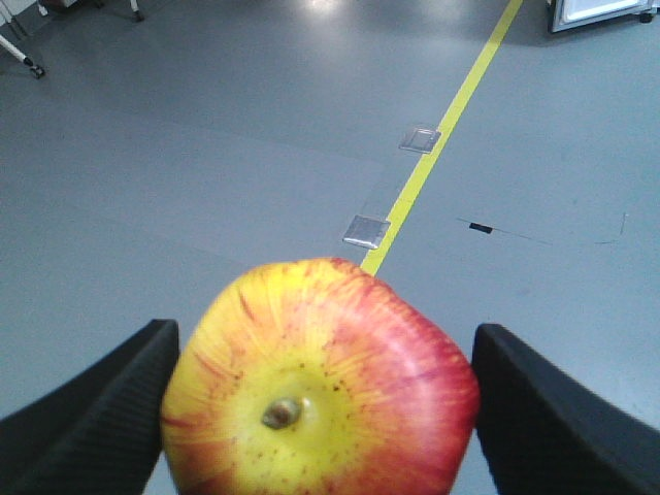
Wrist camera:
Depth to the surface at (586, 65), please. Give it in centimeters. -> About 189.6 centimeters from the camera.
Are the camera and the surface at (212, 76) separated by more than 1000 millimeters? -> Yes
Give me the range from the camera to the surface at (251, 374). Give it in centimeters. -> The depth is 10.9 centimeters.
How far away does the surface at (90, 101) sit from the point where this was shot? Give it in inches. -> Close to 97.0 inches.
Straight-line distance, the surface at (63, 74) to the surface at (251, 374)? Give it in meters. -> About 3.055 meters, straight-line.
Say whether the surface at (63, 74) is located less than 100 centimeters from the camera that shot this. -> No
